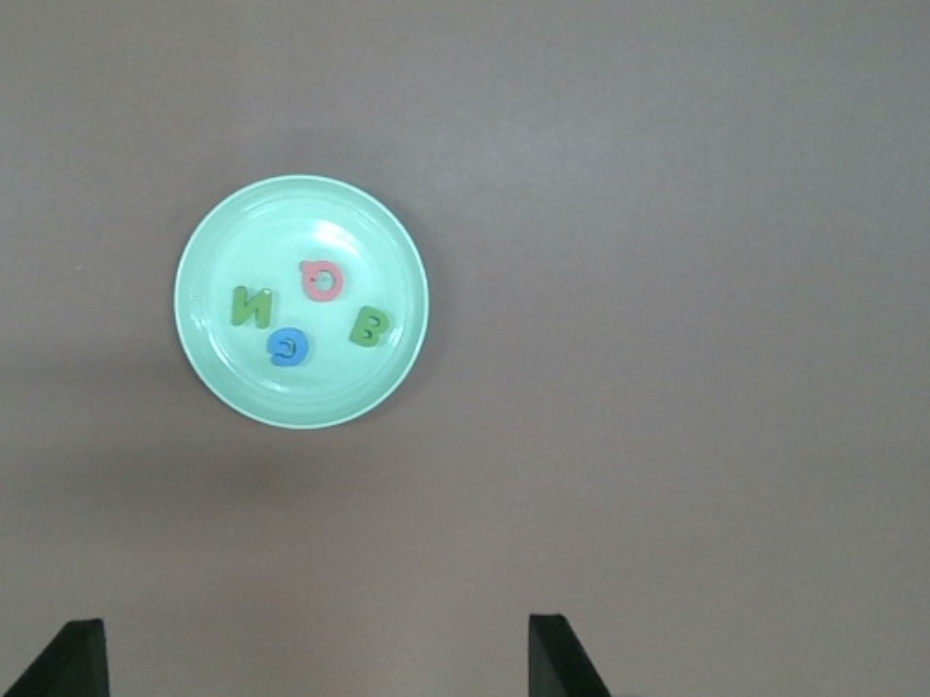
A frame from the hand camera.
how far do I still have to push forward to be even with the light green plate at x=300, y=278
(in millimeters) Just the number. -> 425
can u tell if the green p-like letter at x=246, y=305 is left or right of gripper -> left
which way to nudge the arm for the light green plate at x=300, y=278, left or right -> left
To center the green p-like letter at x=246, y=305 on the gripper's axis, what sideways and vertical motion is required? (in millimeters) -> left 80 and up 62
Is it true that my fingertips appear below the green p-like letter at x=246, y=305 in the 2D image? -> yes
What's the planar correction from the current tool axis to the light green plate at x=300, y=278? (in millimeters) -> left 37 and up 84
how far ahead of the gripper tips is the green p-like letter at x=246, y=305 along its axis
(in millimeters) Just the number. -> 425
